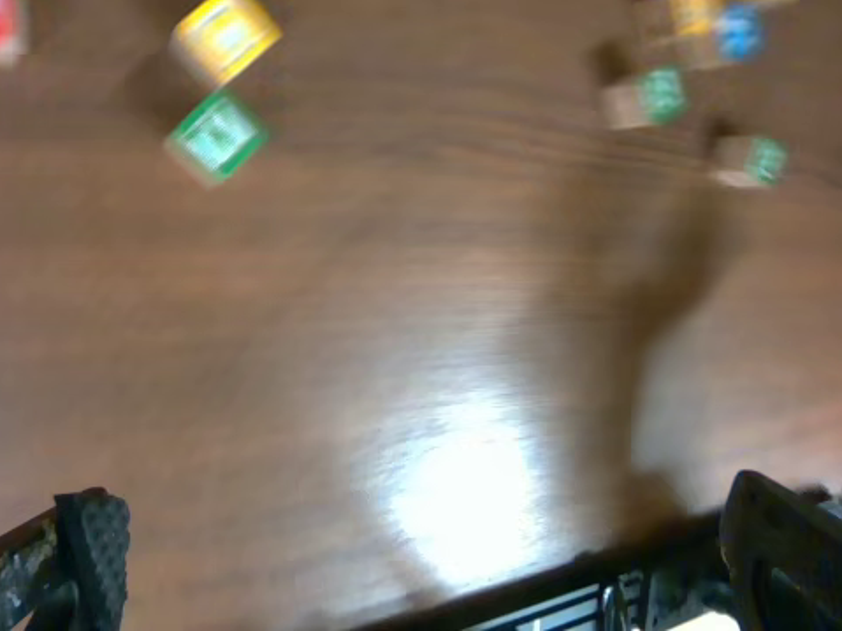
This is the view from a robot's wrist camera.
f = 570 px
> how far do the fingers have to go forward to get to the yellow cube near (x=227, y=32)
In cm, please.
Around 22 centimetres forward.
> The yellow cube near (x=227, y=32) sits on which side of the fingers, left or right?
Left, no doubt.
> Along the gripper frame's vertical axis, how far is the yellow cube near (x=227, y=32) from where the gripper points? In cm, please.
It's 7 centimetres up.
